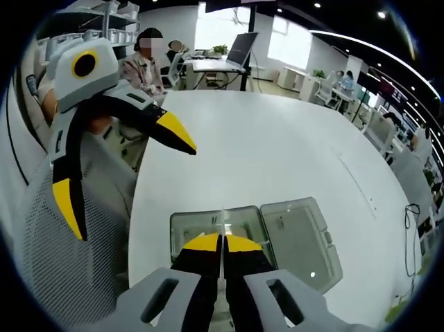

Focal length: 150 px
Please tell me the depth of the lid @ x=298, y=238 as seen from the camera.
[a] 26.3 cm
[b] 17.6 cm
b
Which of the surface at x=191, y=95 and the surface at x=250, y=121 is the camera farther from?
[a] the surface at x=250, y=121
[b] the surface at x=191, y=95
b
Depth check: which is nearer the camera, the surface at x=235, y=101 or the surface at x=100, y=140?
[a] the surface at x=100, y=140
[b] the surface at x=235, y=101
a
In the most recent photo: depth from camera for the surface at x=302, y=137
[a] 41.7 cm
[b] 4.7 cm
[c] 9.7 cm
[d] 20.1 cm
a
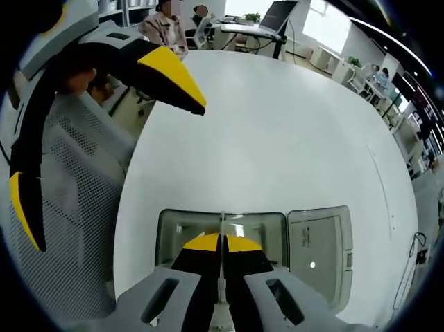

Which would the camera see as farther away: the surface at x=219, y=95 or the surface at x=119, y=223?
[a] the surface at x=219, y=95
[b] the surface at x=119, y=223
a
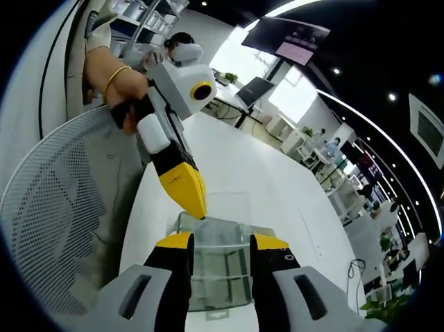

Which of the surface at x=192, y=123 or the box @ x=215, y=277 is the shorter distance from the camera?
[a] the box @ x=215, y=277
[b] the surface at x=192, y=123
a
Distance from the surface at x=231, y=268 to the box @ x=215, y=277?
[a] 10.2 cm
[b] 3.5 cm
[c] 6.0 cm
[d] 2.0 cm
b
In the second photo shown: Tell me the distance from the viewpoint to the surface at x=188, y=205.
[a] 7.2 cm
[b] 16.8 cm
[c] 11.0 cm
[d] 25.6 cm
b
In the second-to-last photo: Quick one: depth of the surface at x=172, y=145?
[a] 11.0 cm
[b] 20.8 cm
b
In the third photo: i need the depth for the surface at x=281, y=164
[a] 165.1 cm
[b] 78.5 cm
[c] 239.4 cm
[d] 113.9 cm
b
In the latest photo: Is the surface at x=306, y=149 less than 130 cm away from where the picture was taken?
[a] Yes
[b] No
b
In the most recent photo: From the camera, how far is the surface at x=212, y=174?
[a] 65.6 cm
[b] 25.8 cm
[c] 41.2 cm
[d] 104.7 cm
c
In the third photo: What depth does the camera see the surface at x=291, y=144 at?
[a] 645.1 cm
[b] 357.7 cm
b
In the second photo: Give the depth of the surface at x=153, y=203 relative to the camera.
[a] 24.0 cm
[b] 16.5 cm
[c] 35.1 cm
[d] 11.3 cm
b
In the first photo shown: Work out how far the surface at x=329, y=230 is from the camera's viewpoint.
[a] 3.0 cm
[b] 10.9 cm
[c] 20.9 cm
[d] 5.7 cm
c
